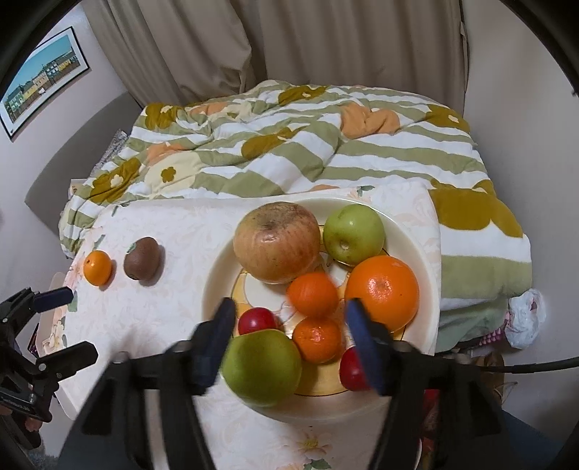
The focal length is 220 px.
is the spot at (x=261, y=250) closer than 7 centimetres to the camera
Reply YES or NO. NO
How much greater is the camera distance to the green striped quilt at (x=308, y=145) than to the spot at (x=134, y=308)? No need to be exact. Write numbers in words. thirty-two centimetres
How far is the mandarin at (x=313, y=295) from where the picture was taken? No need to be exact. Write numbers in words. fifteen centimetres
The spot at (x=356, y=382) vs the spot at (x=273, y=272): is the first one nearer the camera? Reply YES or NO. YES
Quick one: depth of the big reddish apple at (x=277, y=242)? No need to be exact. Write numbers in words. sixteen centimetres
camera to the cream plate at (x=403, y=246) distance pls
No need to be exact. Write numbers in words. eighteen centimetres
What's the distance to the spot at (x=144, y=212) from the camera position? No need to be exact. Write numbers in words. thirty-four centimetres
